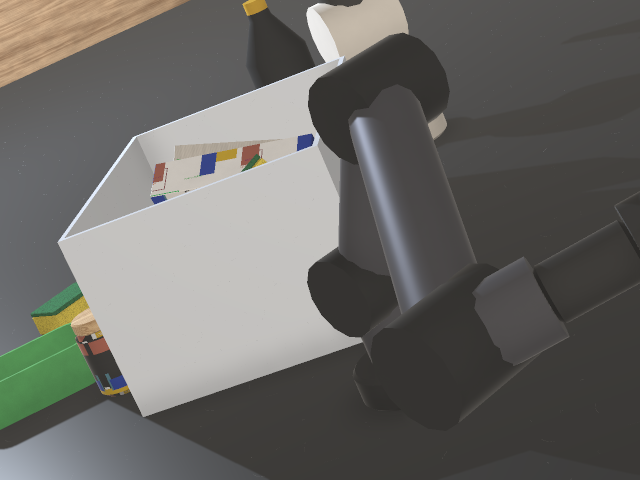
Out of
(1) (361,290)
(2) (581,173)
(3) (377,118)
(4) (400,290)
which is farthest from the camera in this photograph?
(2) (581,173)

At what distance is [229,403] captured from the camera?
1.593 m

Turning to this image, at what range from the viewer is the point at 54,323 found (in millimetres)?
2064

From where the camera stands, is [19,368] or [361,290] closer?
[361,290]

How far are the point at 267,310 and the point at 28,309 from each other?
29.83 inches

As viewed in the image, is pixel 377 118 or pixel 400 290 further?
pixel 377 118

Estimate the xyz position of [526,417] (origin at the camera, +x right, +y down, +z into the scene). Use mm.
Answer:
(178, 153, 1294)

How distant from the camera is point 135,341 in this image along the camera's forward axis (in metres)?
1.625

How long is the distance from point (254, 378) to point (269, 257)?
0.467 feet

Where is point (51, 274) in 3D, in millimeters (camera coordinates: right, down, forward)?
(-428, 55, 2390)

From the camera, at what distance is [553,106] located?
2135 mm

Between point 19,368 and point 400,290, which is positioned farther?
point 19,368

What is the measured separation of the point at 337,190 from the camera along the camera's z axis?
155.1 centimetres

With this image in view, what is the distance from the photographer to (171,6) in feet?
16.300

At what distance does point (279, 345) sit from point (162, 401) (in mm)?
149

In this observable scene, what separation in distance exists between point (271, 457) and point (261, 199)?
281 mm

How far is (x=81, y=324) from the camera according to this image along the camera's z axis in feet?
5.647

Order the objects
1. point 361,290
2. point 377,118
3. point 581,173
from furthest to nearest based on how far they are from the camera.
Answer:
1. point 581,173
2. point 361,290
3. point 377,118

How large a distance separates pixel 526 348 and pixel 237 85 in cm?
229.6

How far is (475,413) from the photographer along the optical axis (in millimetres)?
1340

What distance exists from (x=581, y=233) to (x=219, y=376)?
0.425 m

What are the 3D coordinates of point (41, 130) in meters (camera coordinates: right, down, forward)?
(-0.694, -0.273, 3.736)

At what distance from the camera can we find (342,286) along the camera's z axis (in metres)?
1.376
